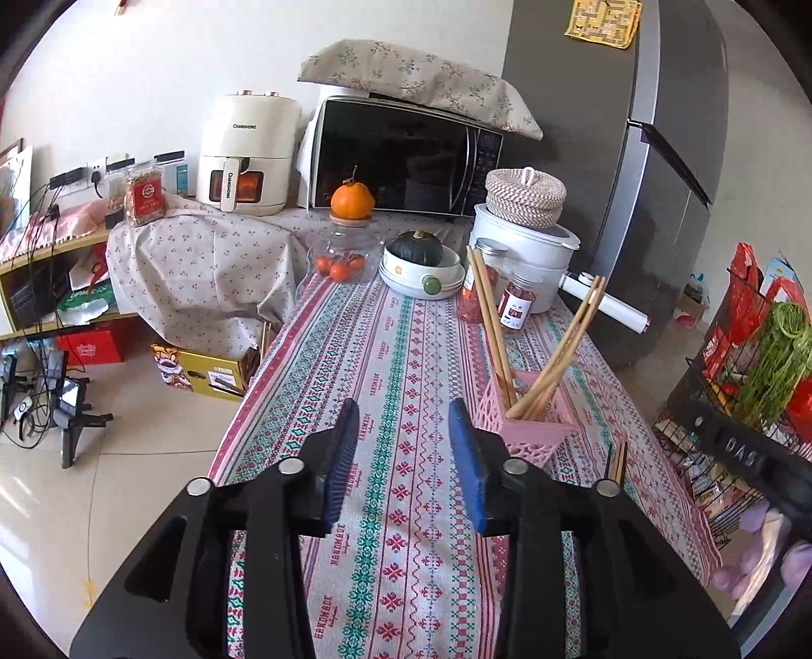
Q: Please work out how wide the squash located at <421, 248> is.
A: 4.0 inches.
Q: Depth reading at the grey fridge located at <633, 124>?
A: 18.1 inches.
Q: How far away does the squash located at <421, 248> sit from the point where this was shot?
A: 22.5 inches.
